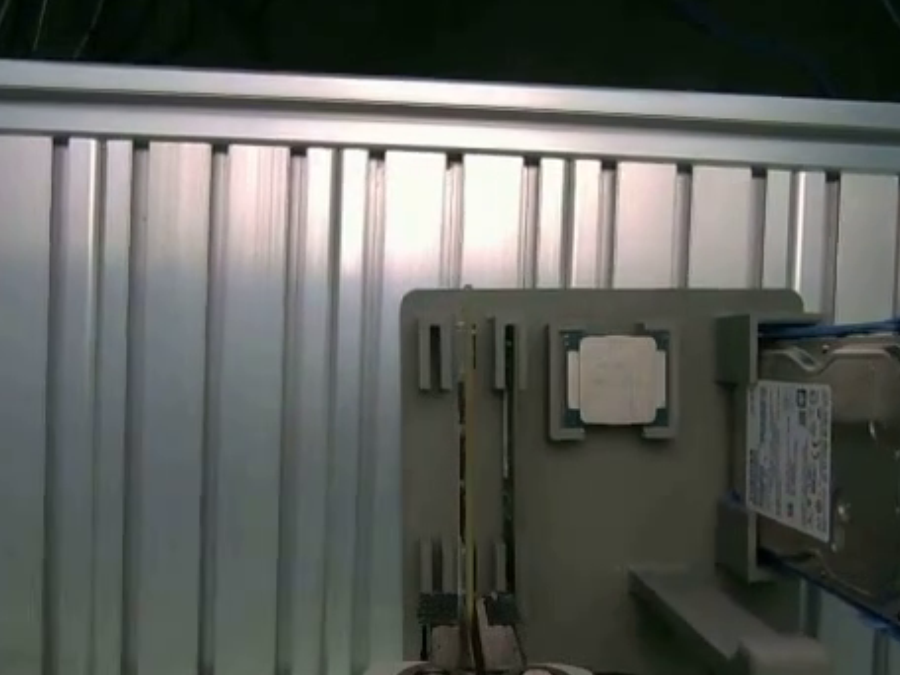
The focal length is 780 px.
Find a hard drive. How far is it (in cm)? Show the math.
Position in the image: (861, 496)
Endpoints: (864, 336), (864, 608)
Span in the image = 608 - 336 = 272 px
Physical span ≈ 9.9 cm
Depth = focal length · physical span / span in the image = 780 · 9.9 / 272 = 28.4 cm
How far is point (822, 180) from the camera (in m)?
0.40
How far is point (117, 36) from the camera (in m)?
1.20
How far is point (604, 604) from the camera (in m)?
0.39
